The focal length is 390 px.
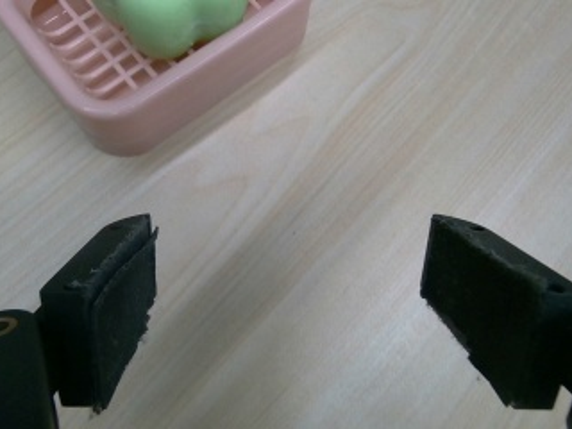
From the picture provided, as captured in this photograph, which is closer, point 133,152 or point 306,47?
point 133,152

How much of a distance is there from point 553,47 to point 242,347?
0.731ft

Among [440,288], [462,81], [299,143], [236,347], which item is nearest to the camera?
[440,288]

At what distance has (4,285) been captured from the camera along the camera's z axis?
147mm

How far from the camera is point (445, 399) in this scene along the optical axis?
0.540 ft

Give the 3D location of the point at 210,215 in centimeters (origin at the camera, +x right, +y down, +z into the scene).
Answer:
(-3.3, 0.0, 16.7)

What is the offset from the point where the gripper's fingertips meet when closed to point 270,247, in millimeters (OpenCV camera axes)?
(-7, 7, 54)

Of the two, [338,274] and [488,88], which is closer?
[338,274]

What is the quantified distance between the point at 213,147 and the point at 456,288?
0.121m

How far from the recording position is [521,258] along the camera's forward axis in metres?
0.076

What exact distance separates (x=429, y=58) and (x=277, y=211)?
114 mm

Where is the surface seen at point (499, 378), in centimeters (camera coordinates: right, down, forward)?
(4.0, 3.1, 7.6)

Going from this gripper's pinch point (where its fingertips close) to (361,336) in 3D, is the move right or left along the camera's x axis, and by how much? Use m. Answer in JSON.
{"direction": "right", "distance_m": 0.031}

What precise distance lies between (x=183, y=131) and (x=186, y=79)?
3.2 centimetres

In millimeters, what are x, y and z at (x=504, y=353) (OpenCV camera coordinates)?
(40, 26, 75)

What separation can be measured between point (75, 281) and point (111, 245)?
0.013 m

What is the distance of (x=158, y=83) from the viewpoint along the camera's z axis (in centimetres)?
14.2

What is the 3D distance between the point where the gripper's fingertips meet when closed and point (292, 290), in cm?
5.7

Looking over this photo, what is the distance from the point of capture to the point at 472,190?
0.620 feet

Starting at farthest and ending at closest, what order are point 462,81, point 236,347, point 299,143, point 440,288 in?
point 462,81
point 299,143
point 236,347
point 440,288

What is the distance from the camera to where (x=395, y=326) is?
0.552 feet

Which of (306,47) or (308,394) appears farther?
(306,47)

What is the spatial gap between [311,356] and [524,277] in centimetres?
10.6

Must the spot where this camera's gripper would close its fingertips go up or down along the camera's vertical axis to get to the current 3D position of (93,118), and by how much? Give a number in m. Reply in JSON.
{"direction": "up", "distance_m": 0.043}

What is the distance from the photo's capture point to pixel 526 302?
0.070 metres

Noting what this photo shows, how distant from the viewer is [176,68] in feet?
0.474

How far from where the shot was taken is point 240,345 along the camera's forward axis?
6.16 inches
